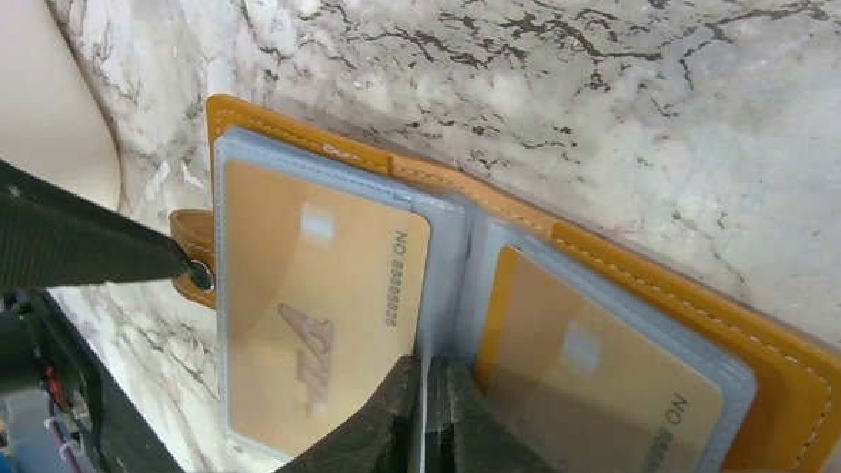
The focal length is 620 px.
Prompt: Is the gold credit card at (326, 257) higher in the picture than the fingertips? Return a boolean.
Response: True.

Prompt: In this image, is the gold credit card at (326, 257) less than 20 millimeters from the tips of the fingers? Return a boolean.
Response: false

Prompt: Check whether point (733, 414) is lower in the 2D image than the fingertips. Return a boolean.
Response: True.

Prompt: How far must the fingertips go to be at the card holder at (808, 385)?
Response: About 8.2 centimeters straight-line.

